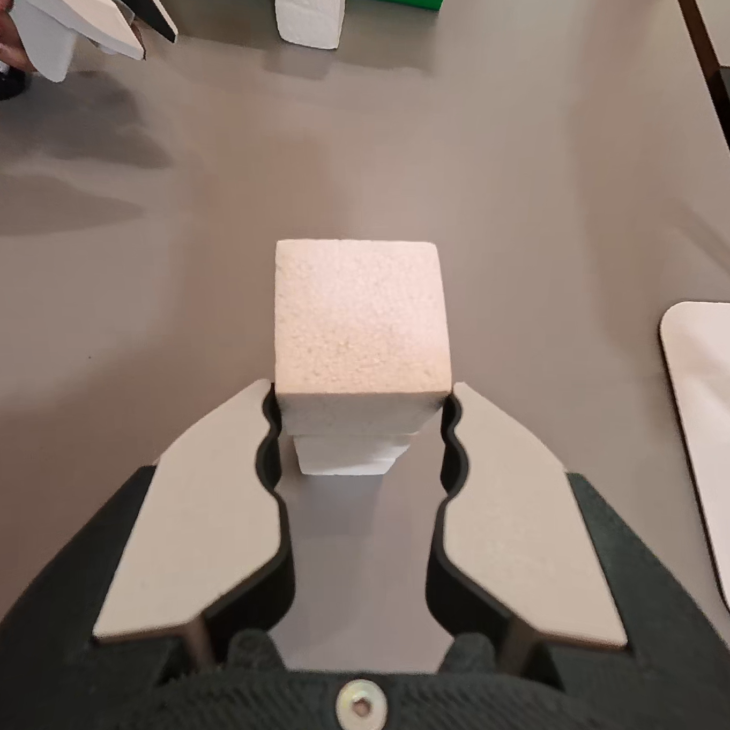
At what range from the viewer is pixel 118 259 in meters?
0.291

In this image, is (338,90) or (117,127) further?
(338,90)

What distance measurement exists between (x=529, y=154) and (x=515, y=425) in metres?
0.334

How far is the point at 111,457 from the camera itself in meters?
0.241

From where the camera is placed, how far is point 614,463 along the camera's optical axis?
0.274m

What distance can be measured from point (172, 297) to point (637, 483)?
32.2cm

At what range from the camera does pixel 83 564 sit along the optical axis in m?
0.068

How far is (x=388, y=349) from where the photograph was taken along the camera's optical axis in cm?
12.1

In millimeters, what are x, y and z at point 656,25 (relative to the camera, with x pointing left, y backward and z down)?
(-279, -452, -320)

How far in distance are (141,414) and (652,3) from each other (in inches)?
23.60

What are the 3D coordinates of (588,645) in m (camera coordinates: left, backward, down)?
(-0.032, -0.058, 0.040)

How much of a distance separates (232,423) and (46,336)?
22.9 cm

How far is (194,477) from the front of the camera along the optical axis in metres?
0.087

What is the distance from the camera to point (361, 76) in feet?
1.250

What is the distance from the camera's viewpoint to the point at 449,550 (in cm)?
7.2

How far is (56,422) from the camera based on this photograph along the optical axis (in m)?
0.246

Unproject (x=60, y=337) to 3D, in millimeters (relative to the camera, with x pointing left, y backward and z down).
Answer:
(186, -266, -15)

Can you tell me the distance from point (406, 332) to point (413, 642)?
18.8 cm

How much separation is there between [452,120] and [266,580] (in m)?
0.393
